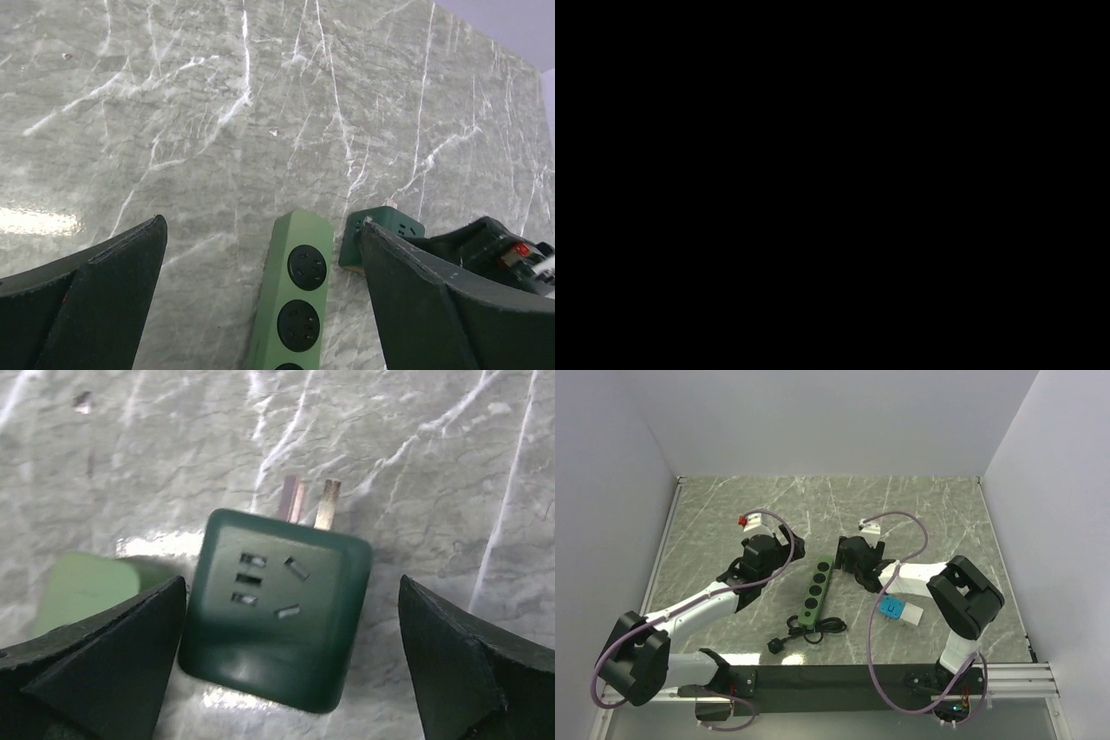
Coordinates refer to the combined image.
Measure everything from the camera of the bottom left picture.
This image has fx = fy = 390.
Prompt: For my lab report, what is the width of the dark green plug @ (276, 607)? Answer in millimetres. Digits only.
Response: 54

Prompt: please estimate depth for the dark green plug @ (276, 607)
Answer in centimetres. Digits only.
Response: 12.2

